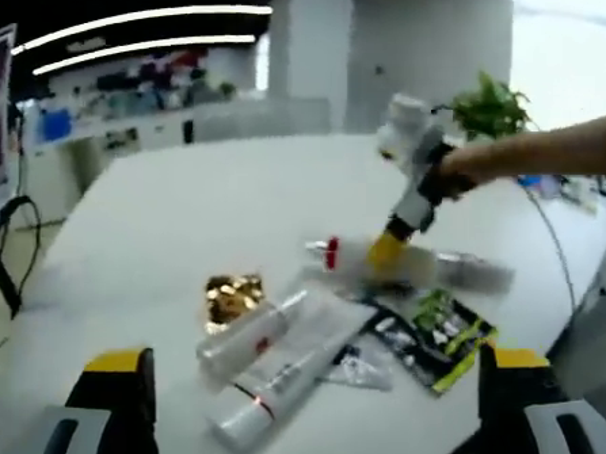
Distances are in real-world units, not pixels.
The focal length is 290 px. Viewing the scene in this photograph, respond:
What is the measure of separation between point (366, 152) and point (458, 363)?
2.858ft

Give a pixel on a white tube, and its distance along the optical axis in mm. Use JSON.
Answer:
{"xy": [281, 365], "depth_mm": 199}

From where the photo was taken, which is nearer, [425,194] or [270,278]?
[425,194]

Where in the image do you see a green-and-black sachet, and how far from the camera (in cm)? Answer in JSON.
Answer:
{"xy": [442, 331], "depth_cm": 25.9}

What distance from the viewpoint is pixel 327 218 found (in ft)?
1.59

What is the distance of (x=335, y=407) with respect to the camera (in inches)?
7.59

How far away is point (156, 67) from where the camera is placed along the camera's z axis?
392.9cm

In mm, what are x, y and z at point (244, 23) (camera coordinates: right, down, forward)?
(-1088, -3732, 4258)

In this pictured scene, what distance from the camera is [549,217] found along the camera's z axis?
55.7 cm

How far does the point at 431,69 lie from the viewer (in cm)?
230.5

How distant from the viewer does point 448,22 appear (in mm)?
1953

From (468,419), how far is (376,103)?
338.7 centimetres

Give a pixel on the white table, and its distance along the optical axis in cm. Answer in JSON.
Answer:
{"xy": [157, 218], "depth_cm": 46.5}

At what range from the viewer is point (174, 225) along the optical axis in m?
0.45

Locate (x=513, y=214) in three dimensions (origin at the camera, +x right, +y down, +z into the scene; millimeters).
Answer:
(500, -29, 554)

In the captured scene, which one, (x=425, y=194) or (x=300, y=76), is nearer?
(x=425, y=194)

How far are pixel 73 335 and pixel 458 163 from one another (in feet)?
1.52

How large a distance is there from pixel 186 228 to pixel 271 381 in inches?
12.64

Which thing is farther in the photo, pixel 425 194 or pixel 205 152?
pixel 205 152

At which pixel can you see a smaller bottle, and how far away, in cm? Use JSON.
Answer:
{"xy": [240, 338], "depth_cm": 22.2}

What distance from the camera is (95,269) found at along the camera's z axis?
0.32m

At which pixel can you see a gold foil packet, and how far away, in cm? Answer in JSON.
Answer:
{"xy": [232, 297], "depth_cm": 28.0}
